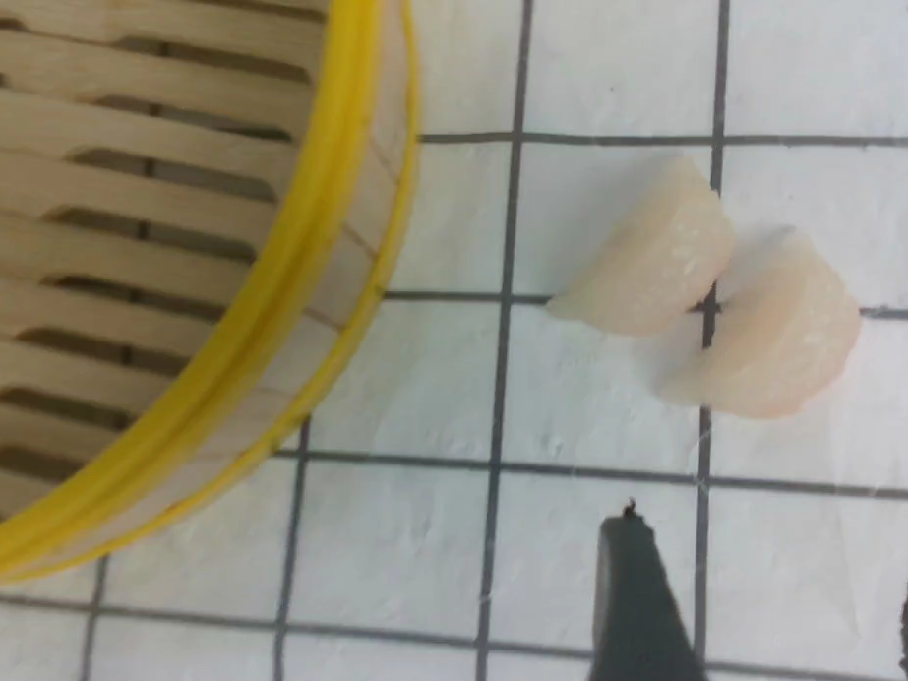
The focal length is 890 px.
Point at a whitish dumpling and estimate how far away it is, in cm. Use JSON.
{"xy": [649, 277], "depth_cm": 22.2}
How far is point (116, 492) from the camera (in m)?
0.166
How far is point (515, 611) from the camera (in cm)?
21.5
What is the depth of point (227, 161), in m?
0.203
